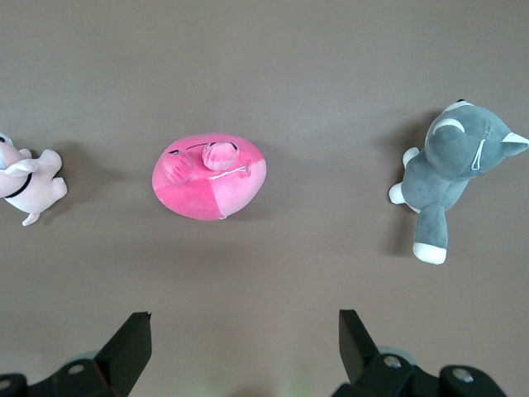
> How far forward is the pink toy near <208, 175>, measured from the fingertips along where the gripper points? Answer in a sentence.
The forward offset of the pink toy near <208, 175> from the gripper's fingertips along the gripper's pointing direction is 12.3in.
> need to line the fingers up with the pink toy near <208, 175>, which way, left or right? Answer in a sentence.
Relative to the end effector, the pink toy near <208, 175> falls on the left.
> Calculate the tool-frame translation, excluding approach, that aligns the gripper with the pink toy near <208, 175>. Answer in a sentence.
The in-plane displacement from the gripper axis to the pink toy near <208, 175> amounts to 2.8in left and 2.3in up.
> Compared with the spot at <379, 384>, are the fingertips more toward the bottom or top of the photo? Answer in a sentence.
The fingertips are closer to the top edge than the spot at <379, 384>.
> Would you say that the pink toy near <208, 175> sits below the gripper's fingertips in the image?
No.
